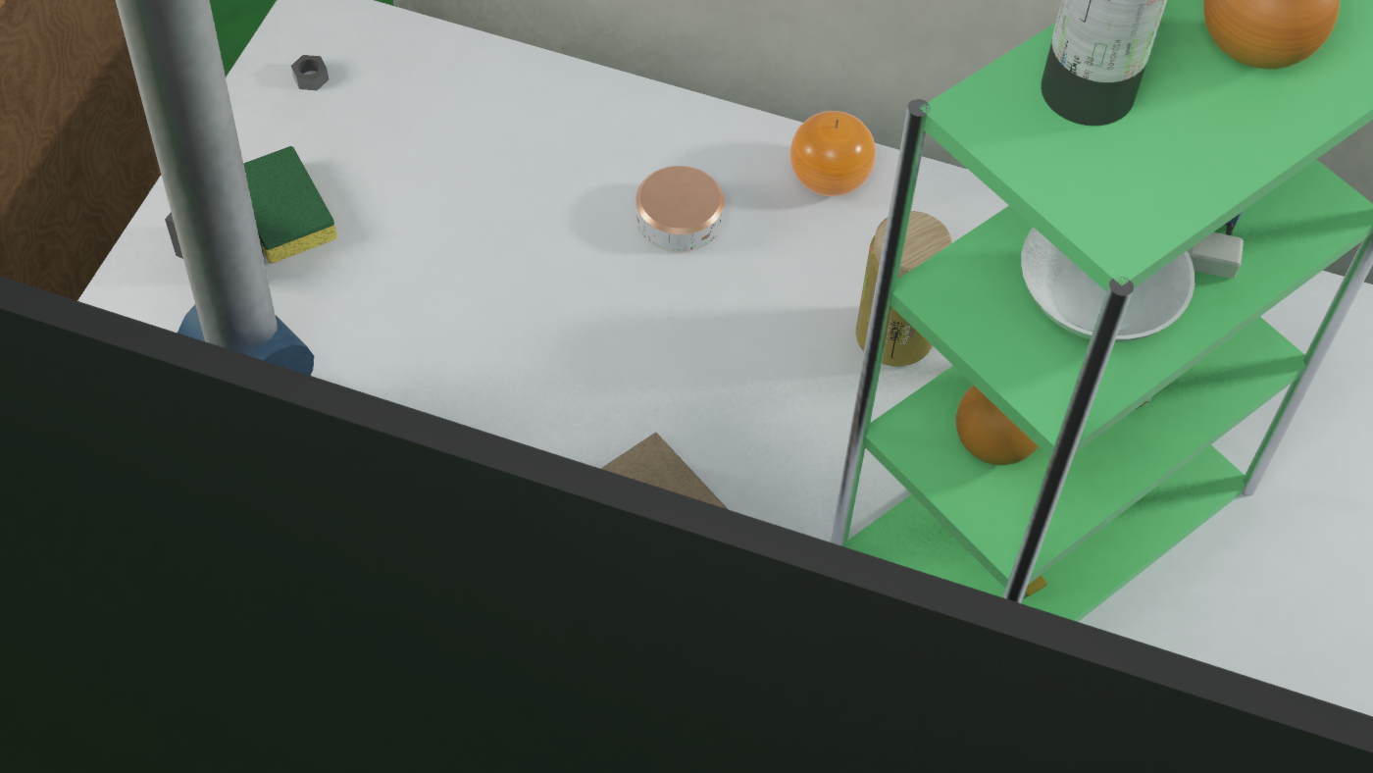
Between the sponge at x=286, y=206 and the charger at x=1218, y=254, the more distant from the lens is the sponge.
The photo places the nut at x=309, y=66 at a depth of 7 feet.
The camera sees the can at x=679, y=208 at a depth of 6 feet.
